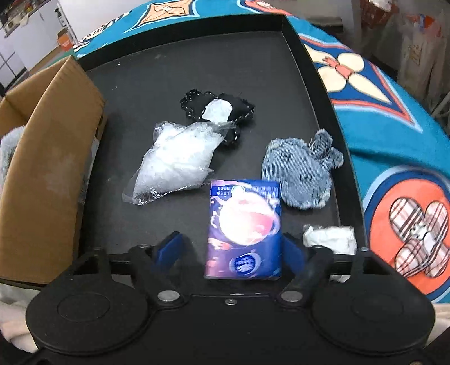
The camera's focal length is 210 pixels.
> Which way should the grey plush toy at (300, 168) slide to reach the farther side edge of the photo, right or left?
left
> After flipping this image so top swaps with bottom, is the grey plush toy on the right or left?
right
